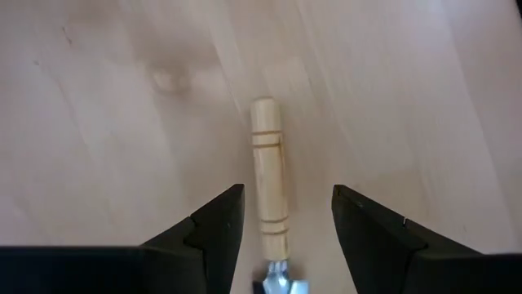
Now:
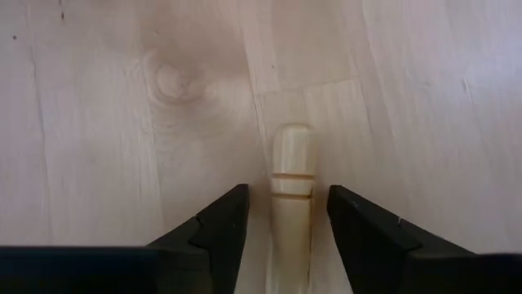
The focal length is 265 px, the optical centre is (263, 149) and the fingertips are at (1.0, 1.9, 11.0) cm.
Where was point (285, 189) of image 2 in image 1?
[261, 142]
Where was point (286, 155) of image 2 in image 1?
[260, 120]
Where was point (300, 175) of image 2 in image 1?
[271, 131]
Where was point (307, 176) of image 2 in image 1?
[275, 131]
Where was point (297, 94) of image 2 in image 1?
[257, 73]
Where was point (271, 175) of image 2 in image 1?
[250, 134]
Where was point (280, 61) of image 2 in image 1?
[240, 52]
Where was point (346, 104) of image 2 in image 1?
[294, 77]
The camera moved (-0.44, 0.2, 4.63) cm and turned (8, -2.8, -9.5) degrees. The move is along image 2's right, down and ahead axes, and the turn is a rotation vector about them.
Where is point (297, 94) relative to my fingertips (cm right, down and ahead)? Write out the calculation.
In image 1: (257, 73)
Lens distortion: small
With the camera's turn undone = (257, 73) rotated by (-8, 2.8, 9.5) degrees = (279, 113)
Parallax in y = 113 - 94 = 19 px
Pixels from centre = 113 - 149 = -36 px
Depth = (focal length · move down - pixels from centre · move ahead) / parallax = (265 · 0.2 - (-36) · 4.63) / 19 = (53 - (-166.68)) / 19 = 219.68 / 19 = 11.6 cm
Right of the camera = (x - centre x) · depth / focal length = (297 - 263) · 11.6 / 265 = 1.5 cm
Down from the camera = (y - centre y) · depth / focal length = (94 - 149) · 11.6 / 265 = -2.4 cm
From the fingertips = (right, down, depth) - fingertips = (1.5, -2.4, 11.6) - (1.0, 1.9, 11.0) = (0.5, -4.3, 0.6) cm
Between the fingers? no
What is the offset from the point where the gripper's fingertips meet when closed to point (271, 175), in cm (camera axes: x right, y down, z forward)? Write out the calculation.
In image 1: (250, 134)
Lens distortion: small, but the parallax is too slight for a reliable depth
Depth by eye ≈ 10.7 cm
Right of the camera = (x - centre x) · depth / focal length = (271 - 263) · 10.7 / 265 = 0.3 cm
Down from the camera = (y - centre y) · depth / focal length = (175 - 149) · 10.7 / 265 = 1.0 cm
From the fingertips = (right, down, depth) - fingertips = (0.3, 1.0, 10.7) - (1.0, 1.9, 11.0) = (-0.7, -0.9, -0.3) cm
Between the fingers? yes
